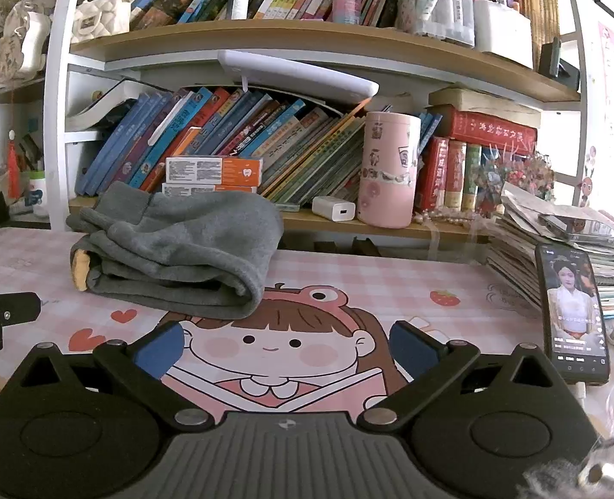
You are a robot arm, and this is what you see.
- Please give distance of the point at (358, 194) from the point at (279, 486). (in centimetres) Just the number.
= 49.3
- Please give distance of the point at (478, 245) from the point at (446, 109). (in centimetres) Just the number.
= 25.3
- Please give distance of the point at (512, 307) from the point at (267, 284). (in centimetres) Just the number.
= 29.4
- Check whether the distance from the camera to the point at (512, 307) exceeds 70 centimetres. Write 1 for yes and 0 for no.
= 0
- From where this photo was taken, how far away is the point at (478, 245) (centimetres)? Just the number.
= 45.9
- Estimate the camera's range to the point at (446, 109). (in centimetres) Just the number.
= 51.0
